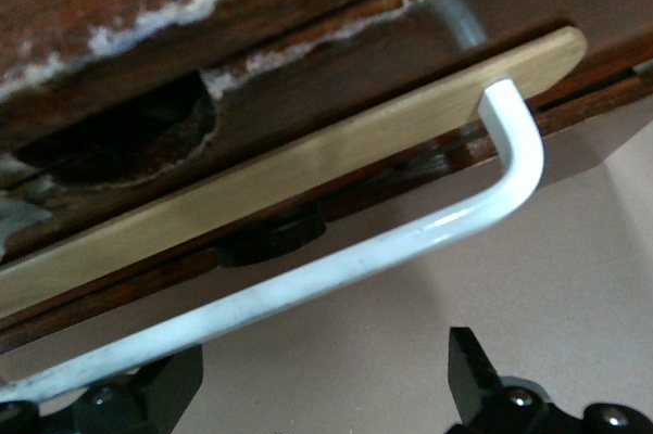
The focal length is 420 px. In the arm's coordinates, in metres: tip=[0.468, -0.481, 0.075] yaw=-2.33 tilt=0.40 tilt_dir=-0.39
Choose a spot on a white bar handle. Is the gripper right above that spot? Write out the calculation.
White bar handle: pixel (505, 115)
Where the gripper would land: (355, 337)
Error right in the picture: about 0.062 m
Error up in the picture: about 0.059 m
Picture right, in the arm's axes = (cos(yaw), sin(yaw)) = (cos(-2.33), sin(-2.33)) = (-0.688, -0.725)
Picture up, in the arm's axes = (-sin(yaw), cos(yaw)) = (0.725, -0.688)
Move = error right * picture right + error up * picture up = 0.062 * (-0.688, -0.725) + 0.059 * (0.725, -0.688) = (0.000, -0.086) m
Target = tip + move = (0.468, -0.481) + (0.000, -0.086) = (0.468, -0.567) m
Distance to move = sqrt(0.000^2 + (-0.086)^2) = 0.086 m
Lined up (within 0.02 m)? 0.086 >= 0.02, so no
